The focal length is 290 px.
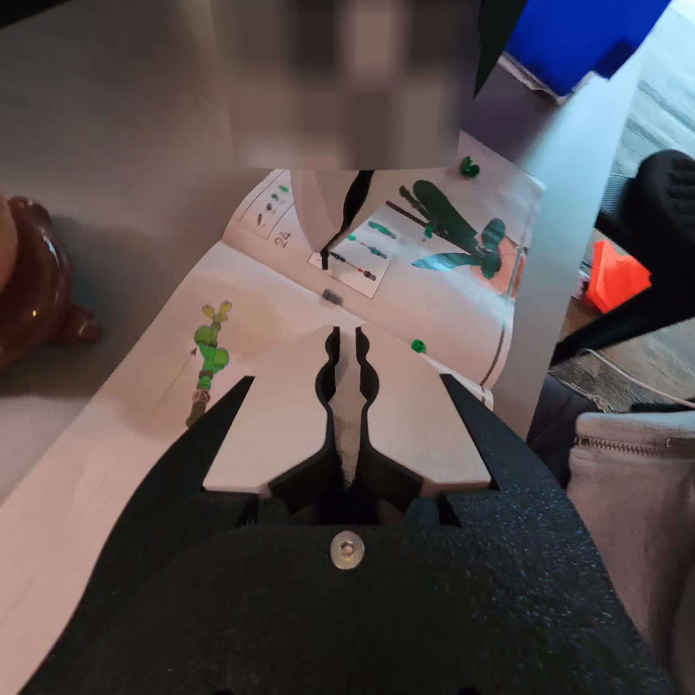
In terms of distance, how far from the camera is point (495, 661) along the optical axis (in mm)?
39

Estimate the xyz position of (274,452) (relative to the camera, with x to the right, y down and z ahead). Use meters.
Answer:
(-0.018, 0.026, 0.071)

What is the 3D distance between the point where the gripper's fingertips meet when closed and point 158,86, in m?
0.190

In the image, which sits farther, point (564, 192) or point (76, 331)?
point (564, 192)

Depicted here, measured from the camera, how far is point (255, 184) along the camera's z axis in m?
0.174

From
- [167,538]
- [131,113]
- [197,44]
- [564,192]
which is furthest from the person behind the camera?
[564,192]

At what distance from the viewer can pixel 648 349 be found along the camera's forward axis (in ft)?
4.085

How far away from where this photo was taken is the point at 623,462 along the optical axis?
20.2 centimetres

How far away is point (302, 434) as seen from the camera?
75 millimetres

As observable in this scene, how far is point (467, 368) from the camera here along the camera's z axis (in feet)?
0.569

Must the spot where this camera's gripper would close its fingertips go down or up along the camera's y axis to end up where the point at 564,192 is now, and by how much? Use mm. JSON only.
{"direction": "up", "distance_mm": 123}

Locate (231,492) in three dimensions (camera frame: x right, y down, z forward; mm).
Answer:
(-25, 31, 63)

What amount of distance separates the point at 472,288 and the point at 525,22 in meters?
0.258

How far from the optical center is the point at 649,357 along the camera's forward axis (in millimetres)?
1232

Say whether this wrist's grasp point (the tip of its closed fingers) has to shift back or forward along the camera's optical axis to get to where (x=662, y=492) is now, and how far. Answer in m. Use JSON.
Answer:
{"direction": "forward", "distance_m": 0.030}

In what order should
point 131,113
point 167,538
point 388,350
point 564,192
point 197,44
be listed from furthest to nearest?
point 564,192 > point 197,44 > point 131,113 > point 388,350 > point 167,538

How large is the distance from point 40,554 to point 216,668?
0.394 feet

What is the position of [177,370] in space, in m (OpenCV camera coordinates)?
(-0.078, 0.011, 0.134)

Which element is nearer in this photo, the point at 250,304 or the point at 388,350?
the point at 388,350

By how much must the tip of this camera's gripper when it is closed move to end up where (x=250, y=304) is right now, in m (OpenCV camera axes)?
(-0.051, -0.013, 0.007)

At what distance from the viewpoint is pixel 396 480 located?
2.68 inches

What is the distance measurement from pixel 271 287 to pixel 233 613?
0.137 meters

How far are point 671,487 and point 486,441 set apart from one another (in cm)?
19.3

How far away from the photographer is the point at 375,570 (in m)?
0.047

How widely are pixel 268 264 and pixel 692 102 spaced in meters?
3.430

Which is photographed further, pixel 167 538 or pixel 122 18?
pixel 122 18

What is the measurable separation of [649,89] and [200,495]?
3185mm
